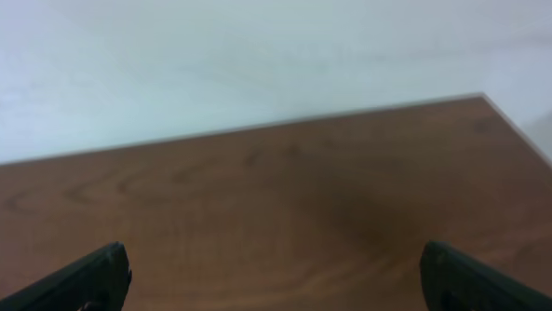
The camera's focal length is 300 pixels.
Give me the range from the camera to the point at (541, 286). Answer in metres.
Looks like 0.43 metres.
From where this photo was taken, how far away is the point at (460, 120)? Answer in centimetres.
Maybe 65 centimetres.
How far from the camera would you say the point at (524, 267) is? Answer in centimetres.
Approximately 45 centimetres.
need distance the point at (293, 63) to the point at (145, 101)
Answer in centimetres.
About 28 centimetres apart.
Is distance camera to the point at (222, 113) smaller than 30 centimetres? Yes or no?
no
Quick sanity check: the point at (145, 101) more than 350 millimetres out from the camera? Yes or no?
yes
